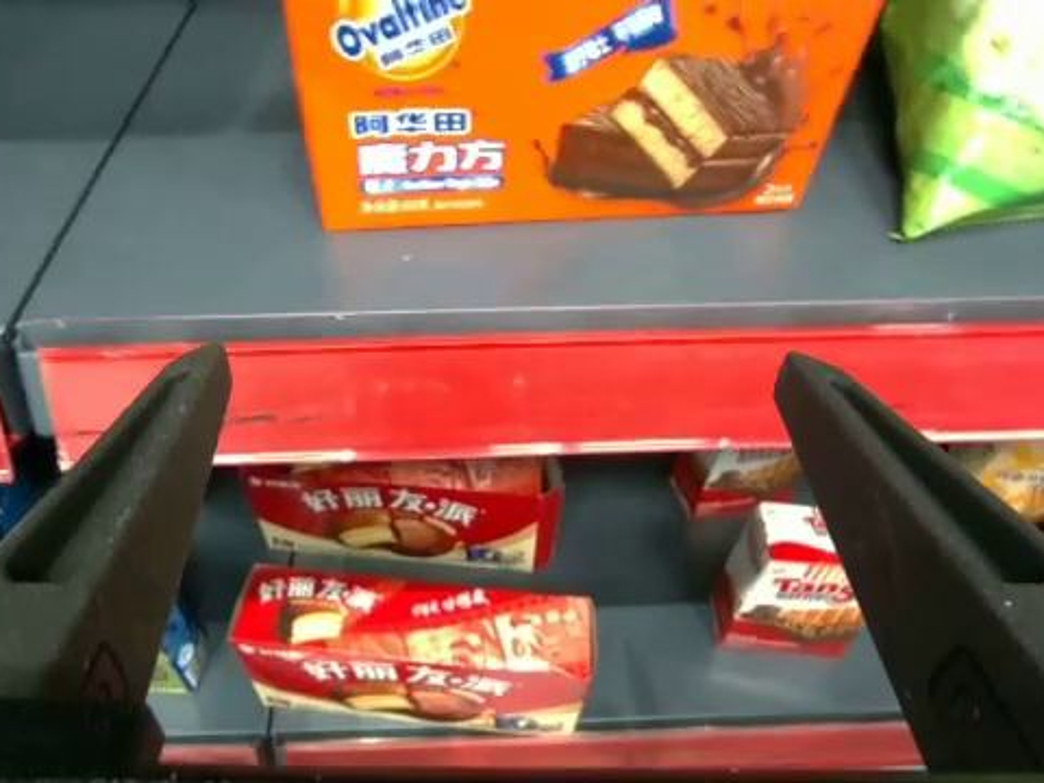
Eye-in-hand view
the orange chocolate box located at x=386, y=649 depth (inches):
18.8
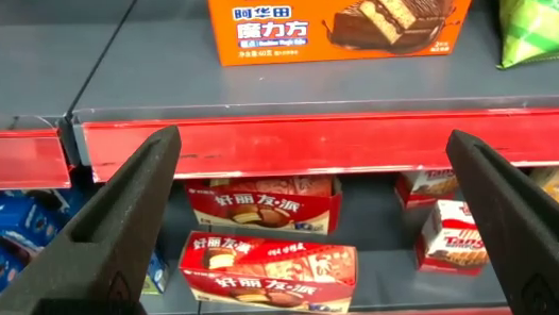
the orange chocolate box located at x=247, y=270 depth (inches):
18.9
